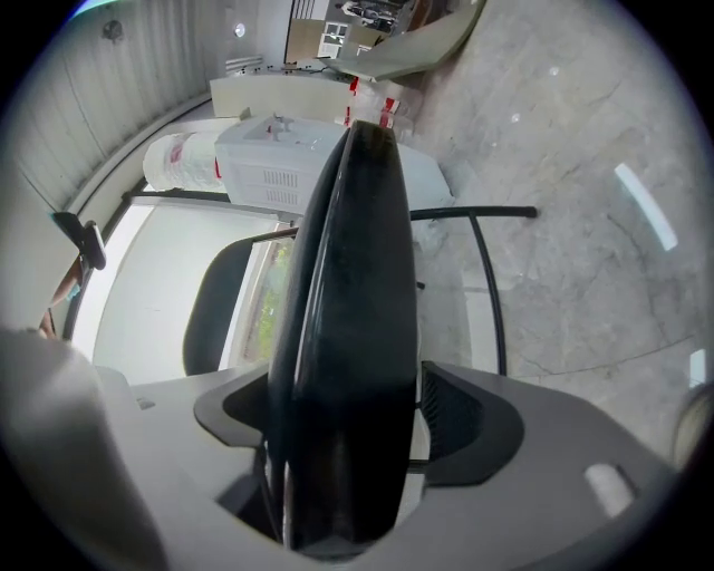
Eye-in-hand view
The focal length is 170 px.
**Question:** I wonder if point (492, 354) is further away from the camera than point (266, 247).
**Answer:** no

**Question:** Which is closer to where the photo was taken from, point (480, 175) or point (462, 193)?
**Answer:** point (480, 175)

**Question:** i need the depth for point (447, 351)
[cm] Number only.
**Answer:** 43.4

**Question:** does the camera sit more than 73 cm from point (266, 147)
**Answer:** no

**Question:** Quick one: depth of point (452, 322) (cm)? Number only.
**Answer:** 44.4

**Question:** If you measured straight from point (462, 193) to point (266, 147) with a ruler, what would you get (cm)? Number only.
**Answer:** 63.0

